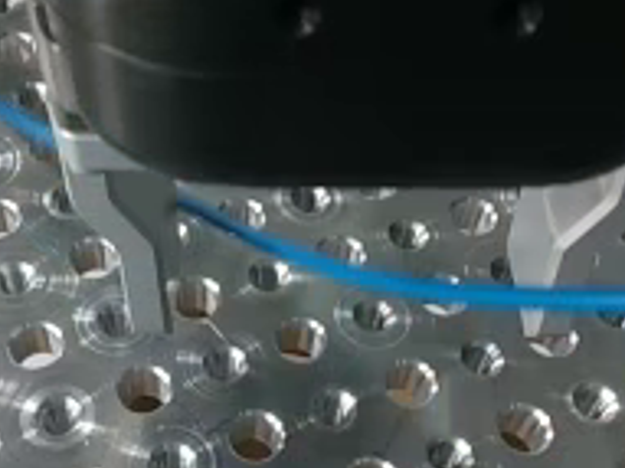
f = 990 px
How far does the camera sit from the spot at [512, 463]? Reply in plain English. Its depth is about 16.2 cm.
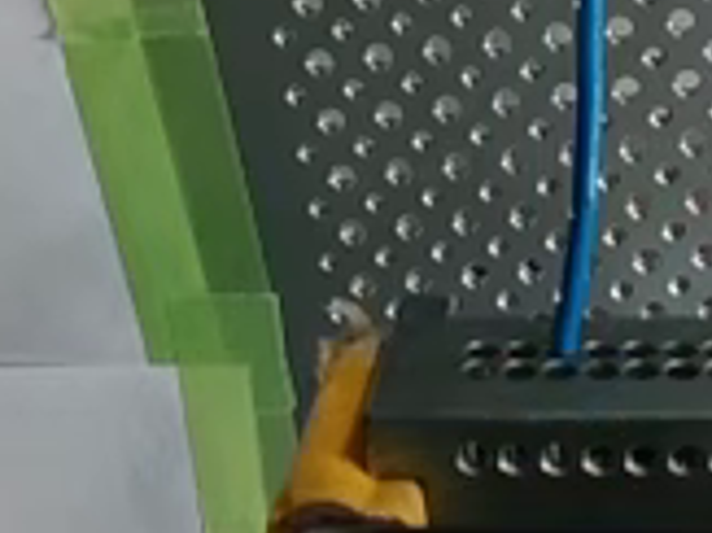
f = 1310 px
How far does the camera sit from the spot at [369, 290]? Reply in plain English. Its depth is about 47.0 cm.
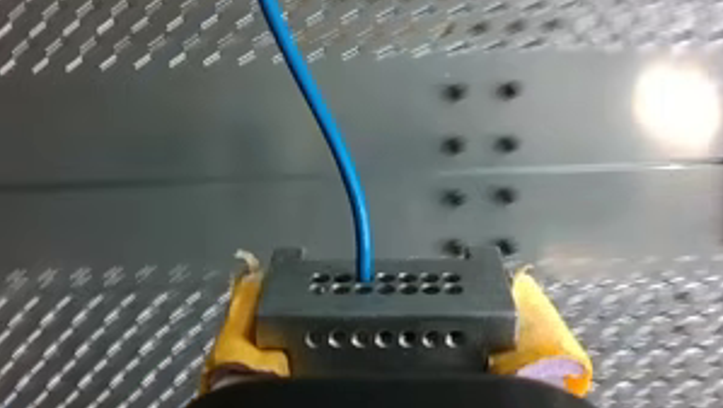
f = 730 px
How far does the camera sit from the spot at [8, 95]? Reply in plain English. Its depth is about 43.0 cm.
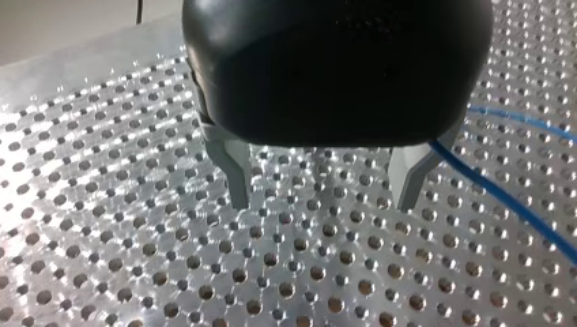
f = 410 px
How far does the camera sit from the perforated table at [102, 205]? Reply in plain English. Its depth is about 26.5 cm.
